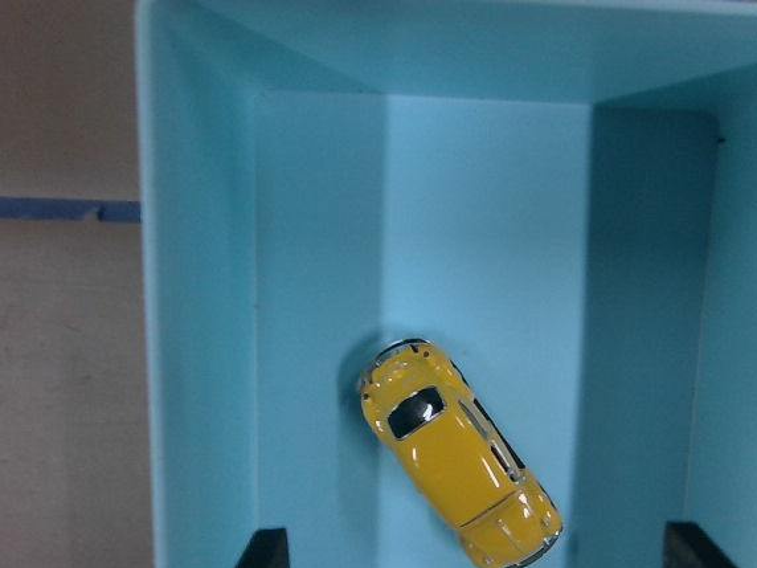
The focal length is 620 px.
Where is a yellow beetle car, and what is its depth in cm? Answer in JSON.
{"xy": [421, 409], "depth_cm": 26.8}
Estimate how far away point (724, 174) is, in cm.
28.8
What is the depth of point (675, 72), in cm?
24.4
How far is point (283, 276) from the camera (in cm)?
29.3
